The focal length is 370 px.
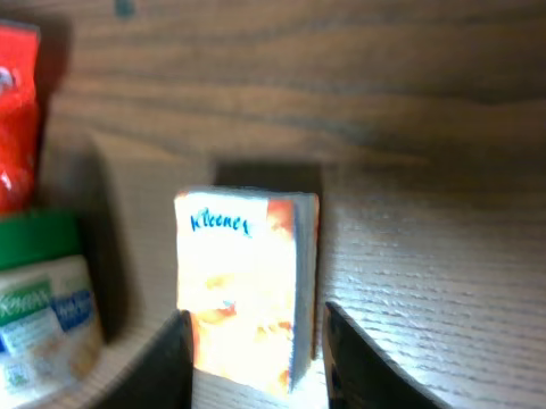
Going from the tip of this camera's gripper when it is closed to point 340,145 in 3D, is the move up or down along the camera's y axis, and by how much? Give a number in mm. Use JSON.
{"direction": "up", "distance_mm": 57}

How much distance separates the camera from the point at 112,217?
193 mm

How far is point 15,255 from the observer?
0.507 ft

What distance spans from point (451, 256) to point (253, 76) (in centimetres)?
10.4

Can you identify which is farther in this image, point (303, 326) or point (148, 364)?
point (303, 326)

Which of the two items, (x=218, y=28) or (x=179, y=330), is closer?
(x=179, y=330)

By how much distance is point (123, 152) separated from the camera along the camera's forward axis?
0.19 m

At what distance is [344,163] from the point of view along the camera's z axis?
145 millimetres

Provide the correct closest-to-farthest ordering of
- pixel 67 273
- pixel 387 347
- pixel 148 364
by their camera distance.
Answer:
pixel 148 364 → pixel 387 347 → pixel 67 273

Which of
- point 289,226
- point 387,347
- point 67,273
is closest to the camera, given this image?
point 289,226

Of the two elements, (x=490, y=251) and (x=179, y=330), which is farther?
(x=490, y=251)

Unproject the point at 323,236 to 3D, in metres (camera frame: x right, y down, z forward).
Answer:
(0.020, 0.013, 0.150)

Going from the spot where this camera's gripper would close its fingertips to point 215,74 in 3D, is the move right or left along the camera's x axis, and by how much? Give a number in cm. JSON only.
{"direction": "left", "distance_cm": 1.9}

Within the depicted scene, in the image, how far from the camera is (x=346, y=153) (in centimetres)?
14.4

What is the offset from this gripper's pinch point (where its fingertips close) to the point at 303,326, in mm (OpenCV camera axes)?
(17, 11, 43)

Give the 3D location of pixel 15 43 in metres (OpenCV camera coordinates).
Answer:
(-0.131, -0.082, 0.178)

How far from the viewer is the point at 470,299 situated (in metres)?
0.13

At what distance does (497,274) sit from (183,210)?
0.366 ft

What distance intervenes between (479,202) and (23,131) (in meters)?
0.22

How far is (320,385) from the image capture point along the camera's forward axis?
15.7 cm

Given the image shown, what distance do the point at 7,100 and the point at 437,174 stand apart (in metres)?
0.20

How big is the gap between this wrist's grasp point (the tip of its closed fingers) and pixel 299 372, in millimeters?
55

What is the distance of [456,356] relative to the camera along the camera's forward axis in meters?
0.14

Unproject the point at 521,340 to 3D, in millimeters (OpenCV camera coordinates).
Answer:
(83, 45, 128)

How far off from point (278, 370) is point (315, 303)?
33mm

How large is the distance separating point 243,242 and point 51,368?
0.11m

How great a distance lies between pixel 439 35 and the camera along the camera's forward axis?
0.422ft
